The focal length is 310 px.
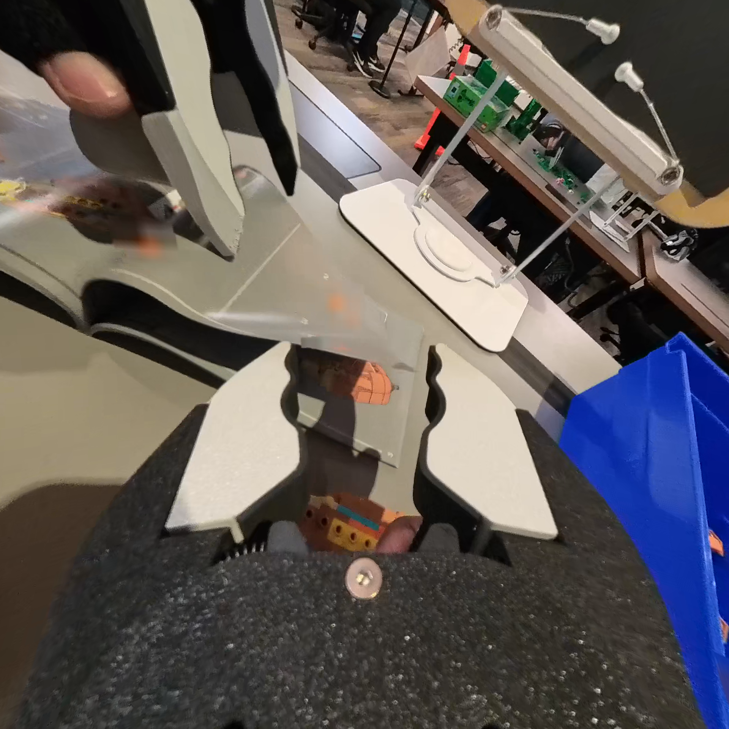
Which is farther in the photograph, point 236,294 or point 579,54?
point 579,54

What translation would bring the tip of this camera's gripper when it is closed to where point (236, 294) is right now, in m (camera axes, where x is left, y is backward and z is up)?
(0.062, -0.005, 0.026)

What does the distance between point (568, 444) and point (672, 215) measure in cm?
21.8

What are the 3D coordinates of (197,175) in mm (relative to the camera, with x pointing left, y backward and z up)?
(64, -117, 72)

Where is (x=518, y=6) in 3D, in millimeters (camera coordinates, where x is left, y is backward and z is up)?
(-124, -247, 289)

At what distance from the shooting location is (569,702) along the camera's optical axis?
0.039 metres

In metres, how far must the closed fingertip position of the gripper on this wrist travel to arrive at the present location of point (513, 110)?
2.014

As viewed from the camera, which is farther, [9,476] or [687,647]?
[9,476]

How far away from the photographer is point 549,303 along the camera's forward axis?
0.418 metres

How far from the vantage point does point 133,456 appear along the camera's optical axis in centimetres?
13.9

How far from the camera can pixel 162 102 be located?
0.327 ft

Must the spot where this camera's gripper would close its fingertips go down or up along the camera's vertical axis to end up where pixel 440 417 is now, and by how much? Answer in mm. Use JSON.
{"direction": "down", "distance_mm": 24}

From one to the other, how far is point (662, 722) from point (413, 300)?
0.269m

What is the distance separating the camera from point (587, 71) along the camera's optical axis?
0.249 meters

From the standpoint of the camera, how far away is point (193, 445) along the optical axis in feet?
0.253

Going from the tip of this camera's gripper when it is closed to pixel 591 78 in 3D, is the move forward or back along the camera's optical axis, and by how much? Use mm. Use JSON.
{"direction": "forward", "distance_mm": 105}

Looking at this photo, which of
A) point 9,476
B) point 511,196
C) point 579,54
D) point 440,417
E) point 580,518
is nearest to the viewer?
point 580,518

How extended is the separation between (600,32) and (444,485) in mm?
361

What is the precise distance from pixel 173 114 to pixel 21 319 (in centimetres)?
12.5

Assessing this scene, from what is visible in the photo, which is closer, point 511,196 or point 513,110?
point 511,196

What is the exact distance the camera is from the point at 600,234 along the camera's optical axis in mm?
1271

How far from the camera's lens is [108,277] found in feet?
0.415

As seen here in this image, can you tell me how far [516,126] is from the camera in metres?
1.480

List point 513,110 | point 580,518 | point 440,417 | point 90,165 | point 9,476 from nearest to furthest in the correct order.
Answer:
point 580,518 → point 440,417 → point 9,476 → point 90,165 → point 513,110

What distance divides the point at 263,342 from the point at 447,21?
466.6 cm

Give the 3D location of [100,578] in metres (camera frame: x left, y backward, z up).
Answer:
(0.045, -0.052, -0.037)

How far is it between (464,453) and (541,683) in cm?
4.2
